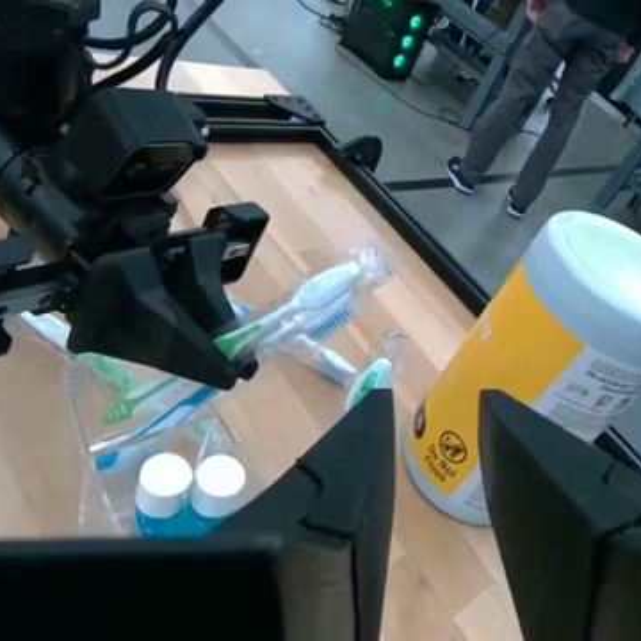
The camera is separated from the cap at (164, 474) by 260 mm.
Relative to the jaws, the side-to-side position of the cap at (164, 474) is 112 mm left.
For the tool tip to get to the small teal bottle at (164, 519), move it 114 mm left, 125 mm down and 120 mm forward.
Measured in the wrist cam image, the cap at (164, 474)'s vertical distance from the end effector's aim line is 103 mm down.
